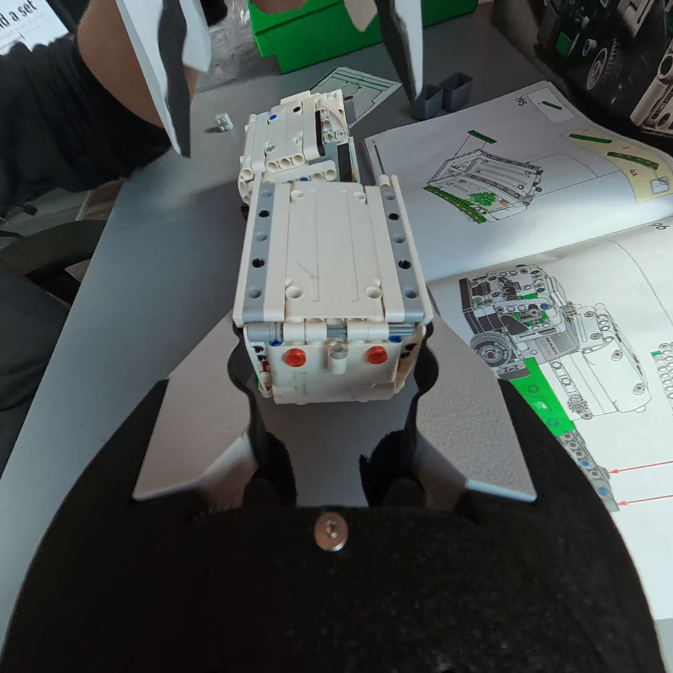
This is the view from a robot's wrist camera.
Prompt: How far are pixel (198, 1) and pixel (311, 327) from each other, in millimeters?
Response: 178 millimeters.

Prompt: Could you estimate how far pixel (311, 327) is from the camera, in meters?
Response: 0.107 meters.

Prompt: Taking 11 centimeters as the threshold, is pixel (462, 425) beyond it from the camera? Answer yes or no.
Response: No.

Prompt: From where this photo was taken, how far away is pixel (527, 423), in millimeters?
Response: 74 millimeters.

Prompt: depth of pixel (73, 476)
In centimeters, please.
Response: 21.9 centimeters.

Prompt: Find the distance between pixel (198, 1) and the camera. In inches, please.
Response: 5.6 inches.

